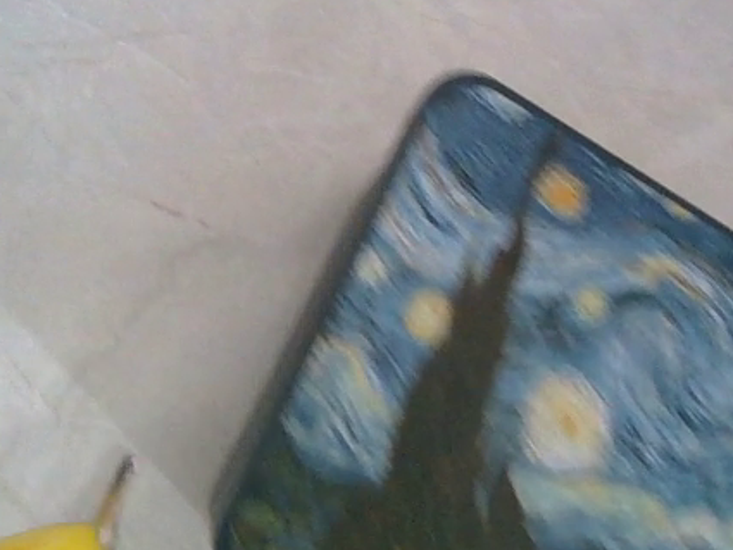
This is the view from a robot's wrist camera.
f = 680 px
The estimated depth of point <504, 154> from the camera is 16 cm.
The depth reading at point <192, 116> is 22 cm.
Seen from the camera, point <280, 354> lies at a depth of 21 cm.
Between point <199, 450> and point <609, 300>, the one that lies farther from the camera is point <199, 450>.
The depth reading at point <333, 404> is 13 cm.
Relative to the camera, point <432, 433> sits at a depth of 14 cm.
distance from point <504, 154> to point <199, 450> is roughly 12 cm
